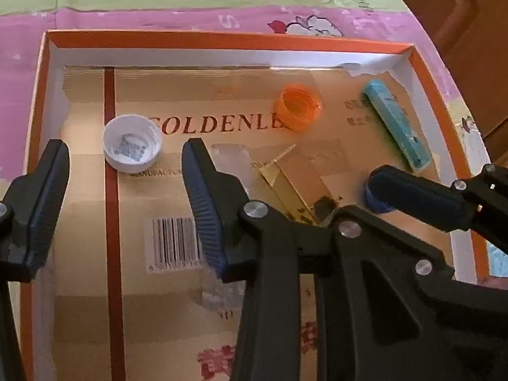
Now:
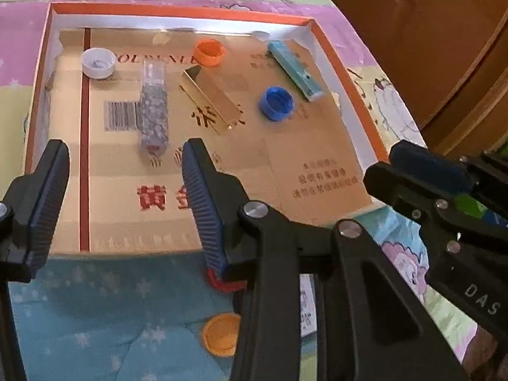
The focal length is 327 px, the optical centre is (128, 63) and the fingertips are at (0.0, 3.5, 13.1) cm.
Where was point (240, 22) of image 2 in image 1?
[331, 53]
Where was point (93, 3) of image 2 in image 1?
[116, 27]
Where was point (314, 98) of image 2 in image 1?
[421, 171]
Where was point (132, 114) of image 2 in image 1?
[191, 240]
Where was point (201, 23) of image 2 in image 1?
[281, 56]
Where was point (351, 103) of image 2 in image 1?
[453, 167]
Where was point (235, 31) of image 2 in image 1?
[323, 65]
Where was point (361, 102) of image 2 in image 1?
[465, 164]
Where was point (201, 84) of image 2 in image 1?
[291, 169]
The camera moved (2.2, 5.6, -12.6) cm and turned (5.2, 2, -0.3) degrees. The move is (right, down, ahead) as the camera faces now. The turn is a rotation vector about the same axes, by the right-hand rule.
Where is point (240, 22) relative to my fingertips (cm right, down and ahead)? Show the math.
In image 1: (331, 53)
Lens distortion: too large to triangulate
Estimated depth ≈ 33.6 cm
Right of the camera ≈ 12.1 cm
Down from the camera ≈ -4.4 cm
Offset = (right, down, depth) - fingertips = (12.1, -4.4, 33.6) - (0.0, 3.5, 13.1) = (12.1, -7.9, 20.5) cm
Between the fingers? no
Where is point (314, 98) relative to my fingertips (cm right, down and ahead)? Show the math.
In image 1: (421, 171)
Lens distortion: too large to triangulate
Estimated depth ≈ 27.9 cm
Right of the camera ≈ 18.0 cm
Down from the camera ≈ 3.4 cm
Offset = (right, down, depth) - fingertips = (18.0, 3.4, 27.9) - (0.0, 3.5, 13.1) = (18.0, -0.1, 14.8) cm
Between the fingers? no
